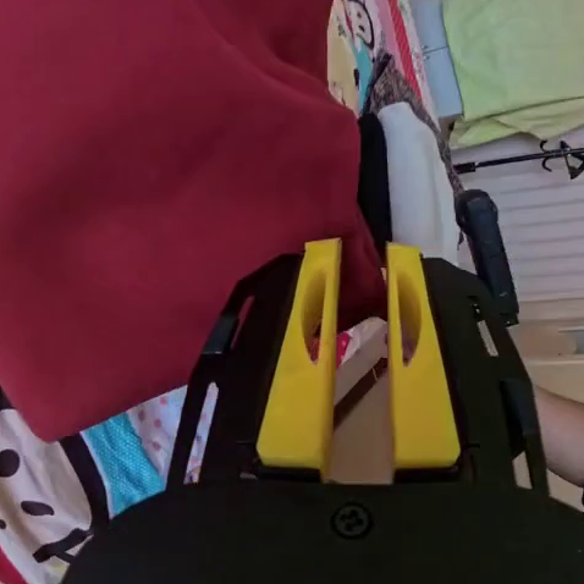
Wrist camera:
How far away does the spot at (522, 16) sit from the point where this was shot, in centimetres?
Looks like 121.8 centimetres.
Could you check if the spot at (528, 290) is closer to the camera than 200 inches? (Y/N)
Y.
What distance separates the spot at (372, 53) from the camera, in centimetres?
62.3 centimetres, roughly.
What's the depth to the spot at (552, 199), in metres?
Roughly 1.796 metres.
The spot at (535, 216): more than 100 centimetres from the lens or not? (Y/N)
Y.
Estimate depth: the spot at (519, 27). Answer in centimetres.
The camera is 125.1 centimetres from the spot at (519, 27).
